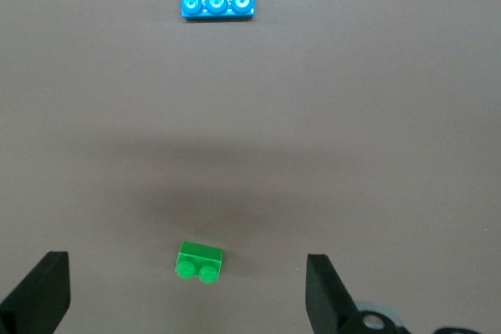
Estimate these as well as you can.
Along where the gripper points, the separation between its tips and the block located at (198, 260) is 387 mm.
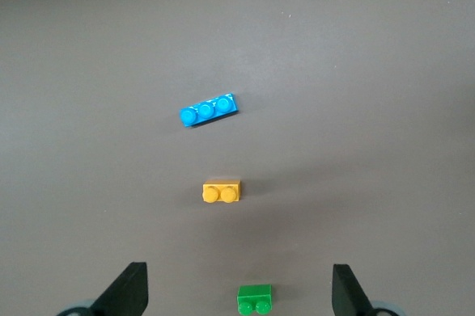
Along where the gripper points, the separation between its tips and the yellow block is 378 mm.
